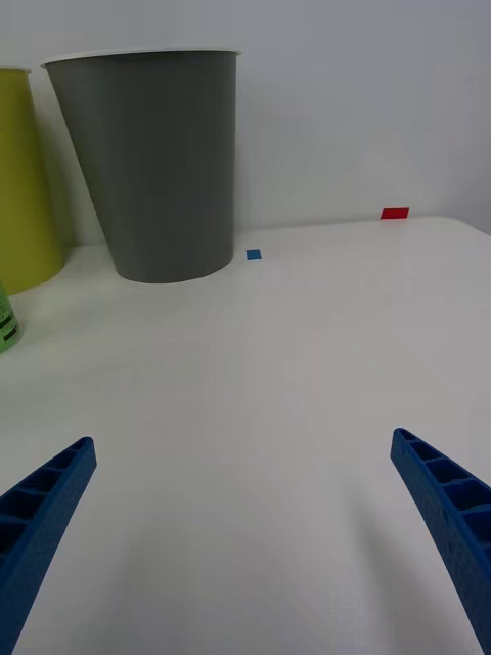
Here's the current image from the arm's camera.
Seen from the camera, pixel (239,639) lies at a depth of 0.165 meters.
The direct distance between pixel (254,187) and pixel (112,85) works out to 0.276 meters.
Judging by eye, pixel (254,187) is 0.599 meters from the camera.
The depth at pixel (112,85) is 0.358 meters.
Depth-wise, of pixel (195,81) and pixel (287,60), the nearer is pixel (195,81).
